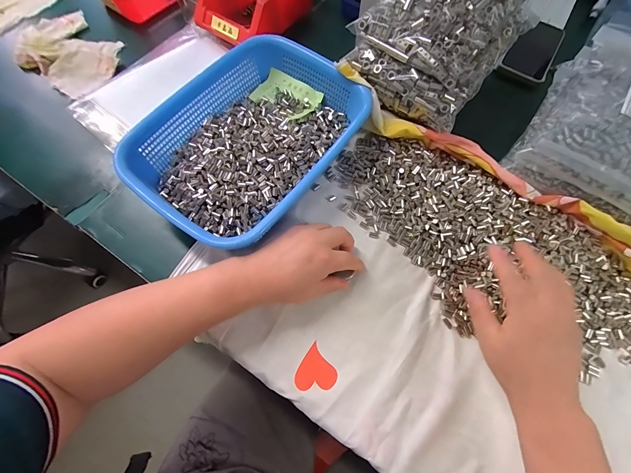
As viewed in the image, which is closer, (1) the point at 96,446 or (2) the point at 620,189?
(2) the point at 620,189

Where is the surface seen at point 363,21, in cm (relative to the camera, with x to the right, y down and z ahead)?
(5.6, -25.5, 34.9)

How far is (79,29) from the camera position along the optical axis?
511 mm

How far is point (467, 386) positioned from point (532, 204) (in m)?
0.243

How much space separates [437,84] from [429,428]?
375 millimetres

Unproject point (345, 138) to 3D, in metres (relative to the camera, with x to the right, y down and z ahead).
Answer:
(0.036, -0.119, 0.356)

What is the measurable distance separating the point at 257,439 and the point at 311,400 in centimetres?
17.3

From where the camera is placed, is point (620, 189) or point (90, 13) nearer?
point (620, 189)

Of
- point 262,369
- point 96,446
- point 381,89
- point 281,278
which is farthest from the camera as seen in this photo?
point 96,446

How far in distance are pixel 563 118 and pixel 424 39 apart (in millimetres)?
184

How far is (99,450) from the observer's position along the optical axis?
1.417 feet

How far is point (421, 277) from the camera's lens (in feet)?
1.177

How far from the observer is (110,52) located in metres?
0.495

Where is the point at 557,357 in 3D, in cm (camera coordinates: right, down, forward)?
(20.0, 10.0, 24.3)

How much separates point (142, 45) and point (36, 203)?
0.523 metres

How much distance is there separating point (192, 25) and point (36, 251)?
1046 millimetres

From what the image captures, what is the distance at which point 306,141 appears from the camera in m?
0.384

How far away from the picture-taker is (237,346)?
32.9 cm

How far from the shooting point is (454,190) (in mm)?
379

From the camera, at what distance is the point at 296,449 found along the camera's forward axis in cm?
43.1

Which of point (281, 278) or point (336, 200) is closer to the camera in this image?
point (281, 278)

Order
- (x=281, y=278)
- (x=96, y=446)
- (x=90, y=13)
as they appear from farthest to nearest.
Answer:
1. (x=90, y=13)
2. (x=96, y=446)
3. (x=281, y=278)

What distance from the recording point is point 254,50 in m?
0.413
